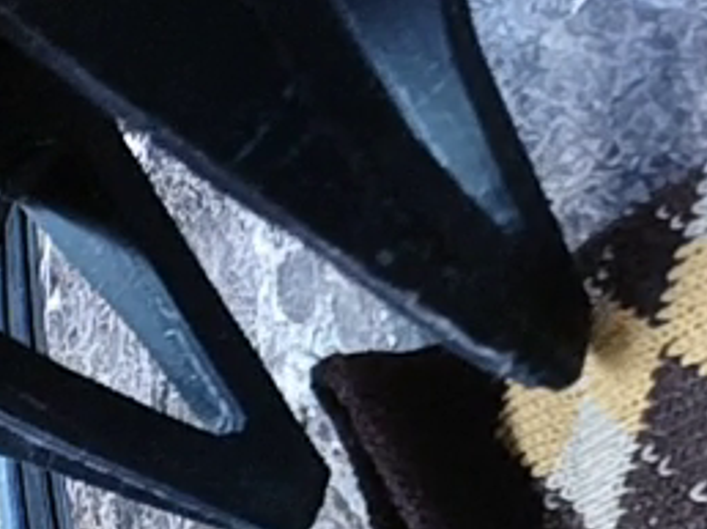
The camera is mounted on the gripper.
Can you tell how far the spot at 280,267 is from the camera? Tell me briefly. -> Estimated at 17.6 cm.
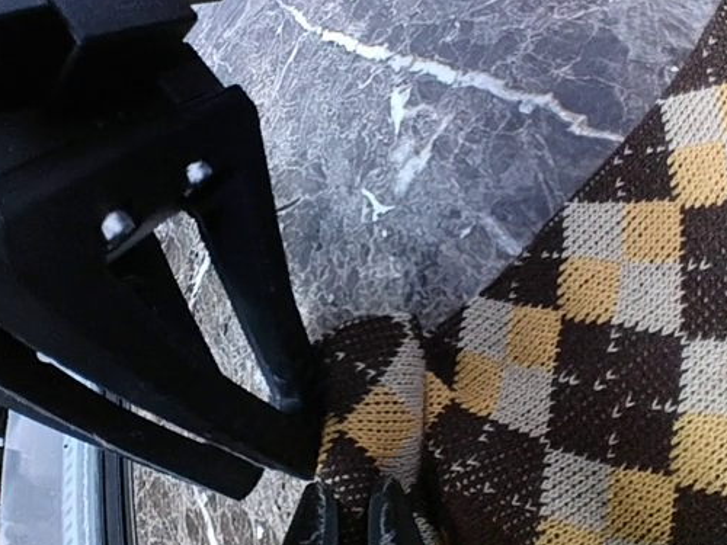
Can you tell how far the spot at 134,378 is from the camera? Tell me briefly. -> Estimated at 6.6 cm.
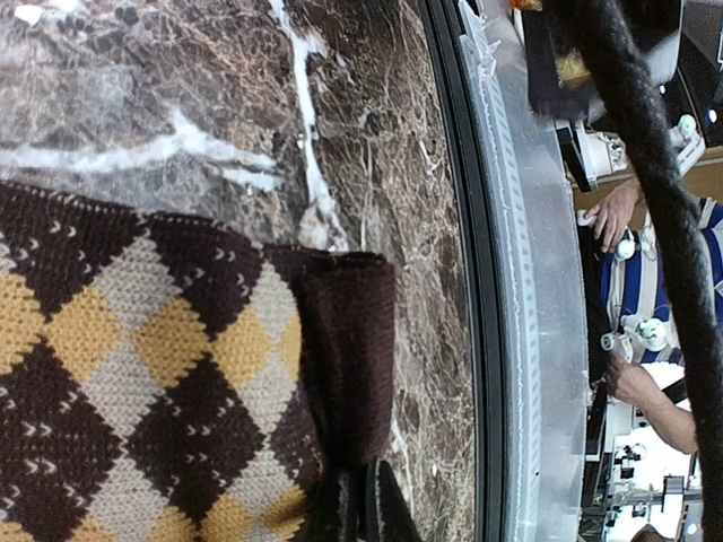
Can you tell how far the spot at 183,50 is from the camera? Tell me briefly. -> Estimated at 7.4 cm.
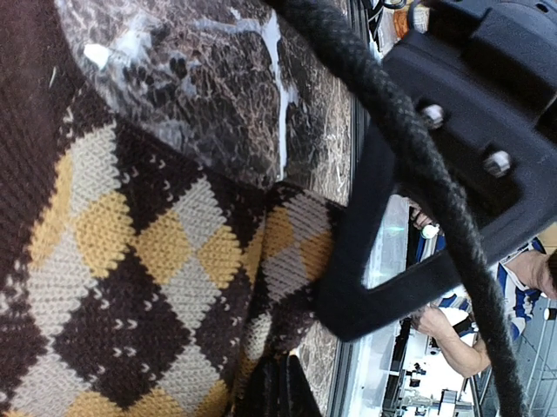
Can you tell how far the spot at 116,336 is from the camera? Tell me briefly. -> Estimated at 4.6 cm.
